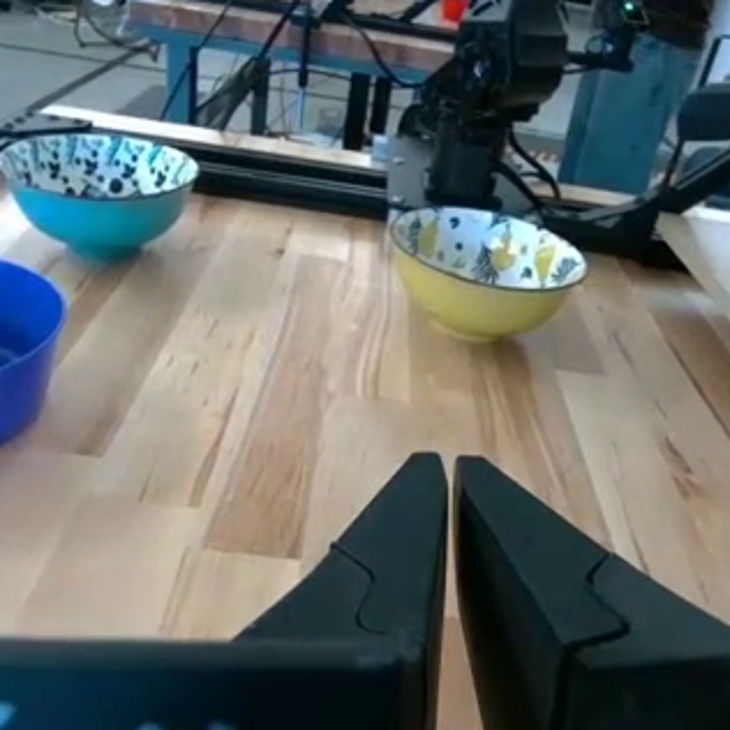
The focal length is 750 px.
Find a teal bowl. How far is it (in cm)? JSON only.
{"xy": [139, 172], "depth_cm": 52.4}
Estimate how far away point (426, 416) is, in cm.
38.3
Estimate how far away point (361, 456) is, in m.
0.35
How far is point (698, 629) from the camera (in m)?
0.06
